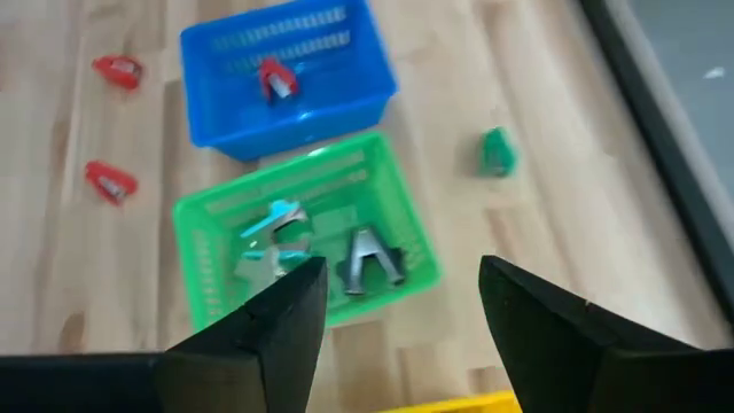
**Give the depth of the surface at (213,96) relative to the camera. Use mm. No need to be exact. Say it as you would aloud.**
Three hundred twelve millimetres.

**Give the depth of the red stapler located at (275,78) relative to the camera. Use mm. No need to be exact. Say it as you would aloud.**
Three hundred twenty-eight millimetres.

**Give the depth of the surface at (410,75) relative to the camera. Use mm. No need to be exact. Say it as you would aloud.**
Three hundred forty-five millimetres.

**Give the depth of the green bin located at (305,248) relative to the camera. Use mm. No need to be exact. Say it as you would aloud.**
Two hundred seventy-four millimetres.

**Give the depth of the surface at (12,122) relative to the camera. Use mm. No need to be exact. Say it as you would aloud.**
Three hundred forty-seven millimetres.

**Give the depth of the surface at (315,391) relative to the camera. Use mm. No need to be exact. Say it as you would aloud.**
Two hundred sixty millimetres.

